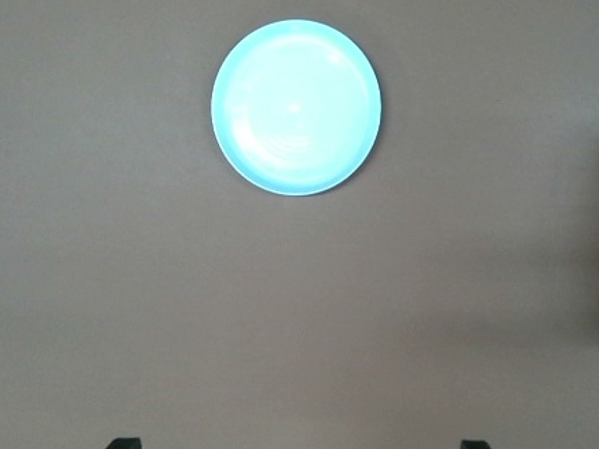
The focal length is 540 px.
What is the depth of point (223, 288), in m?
0.64
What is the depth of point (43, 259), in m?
0.64
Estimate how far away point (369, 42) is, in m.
0.58
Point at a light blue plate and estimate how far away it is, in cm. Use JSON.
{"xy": [297, 106], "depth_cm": 59.1}
